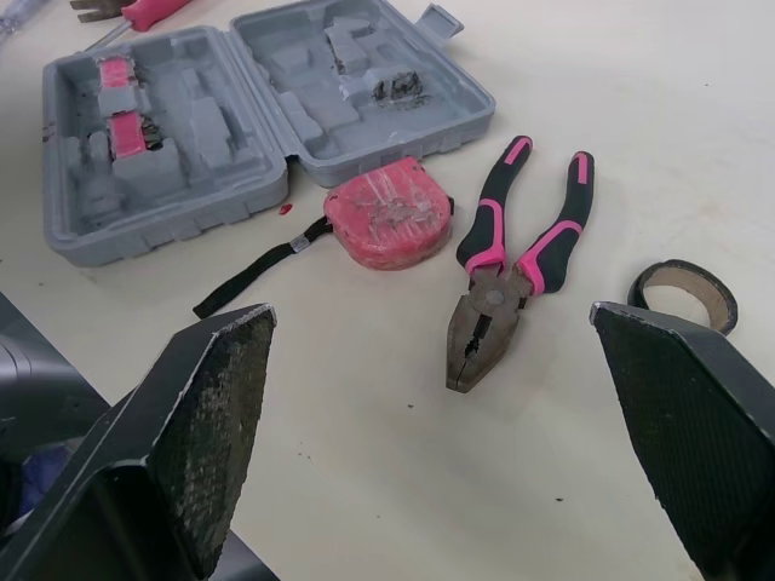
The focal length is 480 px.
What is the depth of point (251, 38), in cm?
35.5
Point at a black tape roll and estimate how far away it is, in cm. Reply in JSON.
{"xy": [682, 275], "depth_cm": 21.6}
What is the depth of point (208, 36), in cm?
34.2
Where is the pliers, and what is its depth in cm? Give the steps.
Pixel: (482, 326)
Opposite edges: (458, 248), (561, 287)
Apparent size = sqrt((561 - 458)**2 + (287 - 248)**2) = 110 px
Actual size ~ 5.0 cm
Distance = focal length * actual size / apparent size = 480 * 5.0 / 110 = 21.8 cm
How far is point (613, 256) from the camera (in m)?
0.23
